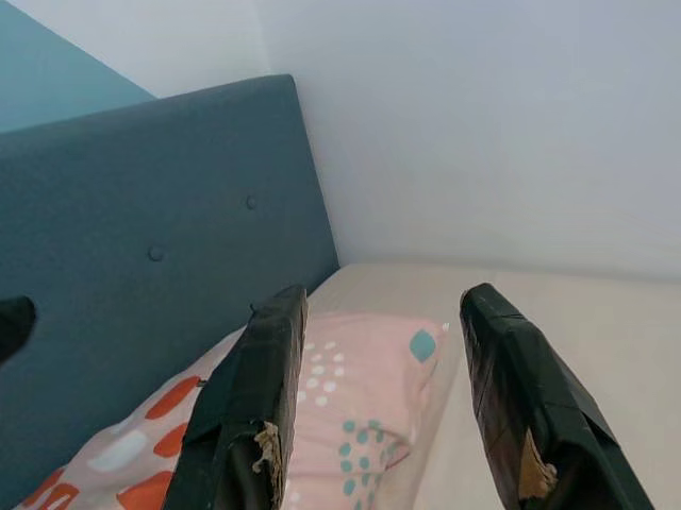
Q1. Which one is closer up, point <152, 453> or point <399, 299>?
A1. Point <152, 453>

Q2. Which one is closer up, point <113, 459> or point <309, 193>?
A2. Point <113, 459>

Q3. Which one is closer up, point <99, 477> or point <386, 203>?
A3. Point <99, 477>

Q4. In this picture, how far from the camera is point <417, 149>? (in m)
A4. 0.830 meters

